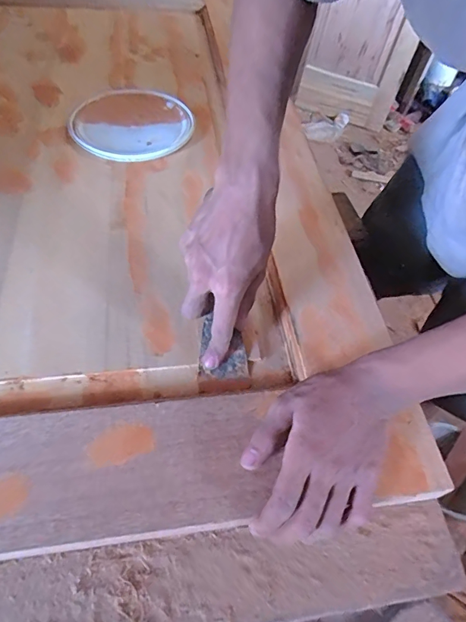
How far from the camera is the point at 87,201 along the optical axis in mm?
523

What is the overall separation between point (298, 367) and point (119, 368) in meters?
0.17

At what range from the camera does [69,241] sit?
1.574ft

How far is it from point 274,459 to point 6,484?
207mm

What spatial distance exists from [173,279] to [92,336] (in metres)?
0.10

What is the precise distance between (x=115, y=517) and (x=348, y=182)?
2020 mm

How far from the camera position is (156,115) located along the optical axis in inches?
25.17

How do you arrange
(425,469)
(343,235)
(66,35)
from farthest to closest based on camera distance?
(66,35), (343,235), (425,469)

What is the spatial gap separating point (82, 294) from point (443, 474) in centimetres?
37.9

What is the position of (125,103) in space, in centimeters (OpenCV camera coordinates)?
(-16.7, -32.2, 64.8)

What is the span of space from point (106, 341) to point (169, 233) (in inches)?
6.15

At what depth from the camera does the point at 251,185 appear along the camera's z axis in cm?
34.1

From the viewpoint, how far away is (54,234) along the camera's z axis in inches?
19.17

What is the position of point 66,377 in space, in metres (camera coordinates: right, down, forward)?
(-0.152, 0.060, 0.379)

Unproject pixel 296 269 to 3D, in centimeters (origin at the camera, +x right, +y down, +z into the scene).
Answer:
(7.0, -4.6, 46.0)

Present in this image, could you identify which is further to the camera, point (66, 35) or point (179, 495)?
point (66, 35)

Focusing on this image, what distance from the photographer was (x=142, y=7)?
0.89 metres

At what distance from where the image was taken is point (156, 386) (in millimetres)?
381

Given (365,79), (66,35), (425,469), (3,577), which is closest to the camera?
(3,577)

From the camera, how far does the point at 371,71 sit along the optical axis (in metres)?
2.26

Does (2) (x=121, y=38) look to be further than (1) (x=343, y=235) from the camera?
Yes

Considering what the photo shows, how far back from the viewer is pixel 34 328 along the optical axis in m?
0.41
